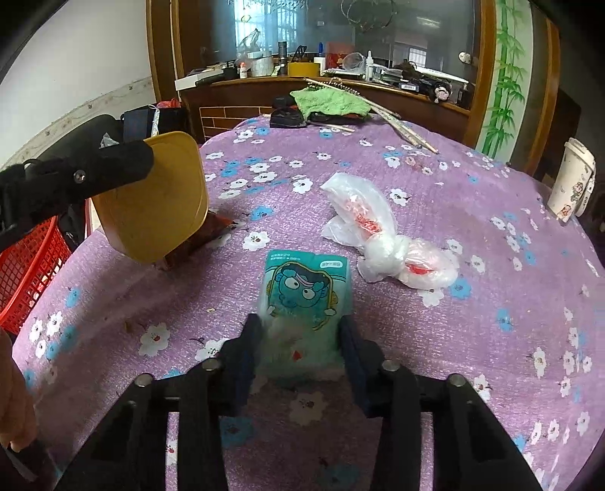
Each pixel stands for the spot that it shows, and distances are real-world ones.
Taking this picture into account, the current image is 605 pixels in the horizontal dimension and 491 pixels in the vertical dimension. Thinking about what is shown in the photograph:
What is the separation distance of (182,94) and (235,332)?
3.999ft

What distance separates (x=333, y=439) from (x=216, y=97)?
1.08 meters

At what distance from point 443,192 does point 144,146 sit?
11.87 inches

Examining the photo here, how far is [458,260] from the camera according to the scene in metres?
0.17

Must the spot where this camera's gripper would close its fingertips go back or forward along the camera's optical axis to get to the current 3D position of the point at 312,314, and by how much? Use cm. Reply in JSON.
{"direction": "back", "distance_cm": 1.9}

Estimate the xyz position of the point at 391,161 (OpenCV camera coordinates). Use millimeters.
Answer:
(128, -137, 278)

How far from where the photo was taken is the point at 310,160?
281 mm

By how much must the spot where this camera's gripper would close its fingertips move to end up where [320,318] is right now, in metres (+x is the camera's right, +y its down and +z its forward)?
(0.010, -0.008, -0.019)

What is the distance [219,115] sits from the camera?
2.673 feet

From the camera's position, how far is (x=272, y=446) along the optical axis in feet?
0.29

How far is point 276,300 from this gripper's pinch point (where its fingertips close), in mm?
26

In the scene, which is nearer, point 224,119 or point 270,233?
point 270,233

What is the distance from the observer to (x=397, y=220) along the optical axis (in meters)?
0.20

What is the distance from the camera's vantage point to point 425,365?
11.4 cm

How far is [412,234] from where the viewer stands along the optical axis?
190 mm

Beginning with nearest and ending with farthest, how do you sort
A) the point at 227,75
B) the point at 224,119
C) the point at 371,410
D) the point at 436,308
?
the point at 371,410 < the point at 436,308 < the point at 227,75 < the point at 224,119

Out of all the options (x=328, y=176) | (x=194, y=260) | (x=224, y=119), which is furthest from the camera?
(x=224, y=119)

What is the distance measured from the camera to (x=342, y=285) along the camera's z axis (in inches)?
4.65

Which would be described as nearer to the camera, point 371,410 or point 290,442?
point 371,410

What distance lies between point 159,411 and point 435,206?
0.28m

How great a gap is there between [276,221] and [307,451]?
0.17 metres

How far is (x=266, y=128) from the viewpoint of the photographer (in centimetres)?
35.4

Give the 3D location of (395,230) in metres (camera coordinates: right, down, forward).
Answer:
(0.064, -0.020, 0.144)

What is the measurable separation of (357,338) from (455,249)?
0.509ft

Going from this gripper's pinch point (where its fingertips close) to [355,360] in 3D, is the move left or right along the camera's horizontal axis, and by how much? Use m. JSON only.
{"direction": "right", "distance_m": 0.021}

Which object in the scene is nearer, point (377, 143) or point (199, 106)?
point (377, 143)

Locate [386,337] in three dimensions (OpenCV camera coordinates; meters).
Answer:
(0.054, 0.047, 0.129)
